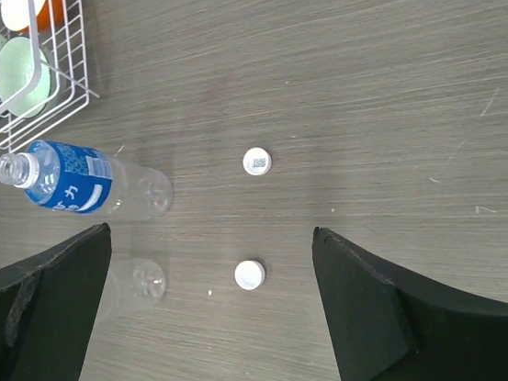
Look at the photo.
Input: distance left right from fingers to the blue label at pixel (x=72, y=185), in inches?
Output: left 5.1 in
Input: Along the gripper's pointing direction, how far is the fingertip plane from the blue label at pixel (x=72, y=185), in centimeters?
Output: 13.2 cm
